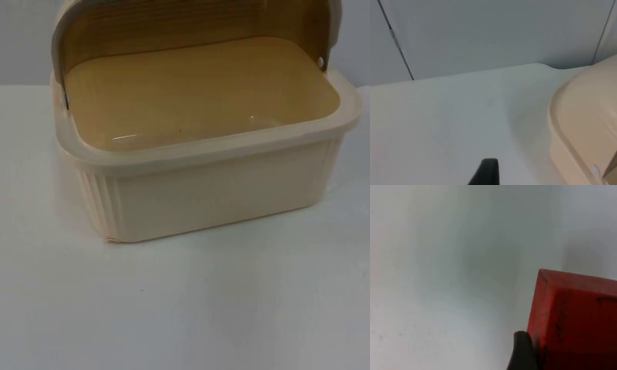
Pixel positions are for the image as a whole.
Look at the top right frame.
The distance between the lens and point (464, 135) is 575 millimeters.
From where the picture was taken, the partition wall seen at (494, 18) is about 546 millimeters away.
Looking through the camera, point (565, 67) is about 711 millimeters away.
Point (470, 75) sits 660 millimeters from the camera.
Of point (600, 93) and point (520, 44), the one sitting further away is point (520, 44).
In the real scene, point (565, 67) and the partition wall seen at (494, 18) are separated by 244 millimeters, point to point.
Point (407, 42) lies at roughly 560 millimeters from the camera.
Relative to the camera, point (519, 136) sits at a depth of 570 millimeters.
